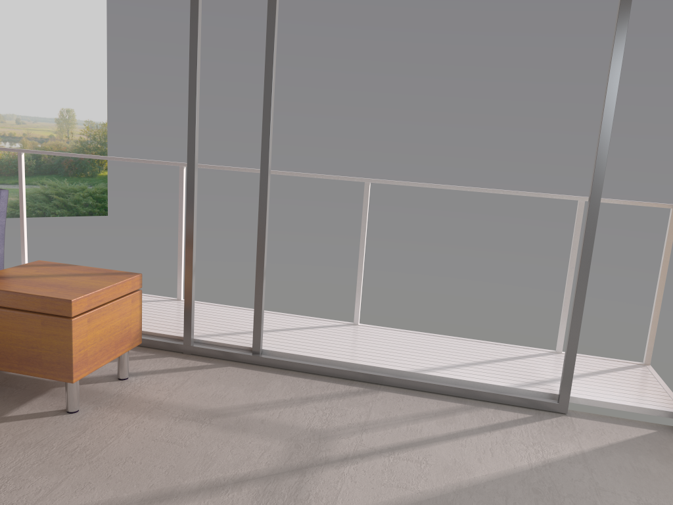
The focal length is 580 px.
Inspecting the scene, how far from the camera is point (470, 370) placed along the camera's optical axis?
3360 mm

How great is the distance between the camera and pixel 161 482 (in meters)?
2.22

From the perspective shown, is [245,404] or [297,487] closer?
[297,487]

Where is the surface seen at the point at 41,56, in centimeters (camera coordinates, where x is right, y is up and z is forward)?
(-1051, 697, 2078)

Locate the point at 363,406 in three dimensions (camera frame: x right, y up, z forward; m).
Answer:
(0.14, -0.79, 2.97)

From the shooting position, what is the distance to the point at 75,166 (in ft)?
72.8

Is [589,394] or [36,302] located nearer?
[36,302]

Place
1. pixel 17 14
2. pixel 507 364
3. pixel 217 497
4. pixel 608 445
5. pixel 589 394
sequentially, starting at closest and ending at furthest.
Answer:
pixel 217 497 → pixel 608 445 → pixel 589 394 → pixel 507 364 → pixel 17 14

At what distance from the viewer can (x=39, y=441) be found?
2442 mm

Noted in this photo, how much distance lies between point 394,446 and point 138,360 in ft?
5.29

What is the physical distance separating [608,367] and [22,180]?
171 inches

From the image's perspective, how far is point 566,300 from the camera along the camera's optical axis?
369cm

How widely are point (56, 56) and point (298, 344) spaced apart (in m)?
21.5

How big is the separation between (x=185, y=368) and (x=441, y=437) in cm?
147

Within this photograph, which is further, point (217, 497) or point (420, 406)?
point (420, 406)

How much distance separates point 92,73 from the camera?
2191 centimetres

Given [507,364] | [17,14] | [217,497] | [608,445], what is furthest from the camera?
[17,14]

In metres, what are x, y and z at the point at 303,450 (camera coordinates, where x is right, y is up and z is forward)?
(-0.14, -0.85, 2.52)

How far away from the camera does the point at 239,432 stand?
263 cm

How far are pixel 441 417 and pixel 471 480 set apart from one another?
547 millimetres

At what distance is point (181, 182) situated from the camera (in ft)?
13.6

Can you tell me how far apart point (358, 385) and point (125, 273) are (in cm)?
138

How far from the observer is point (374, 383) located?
10.7 feet
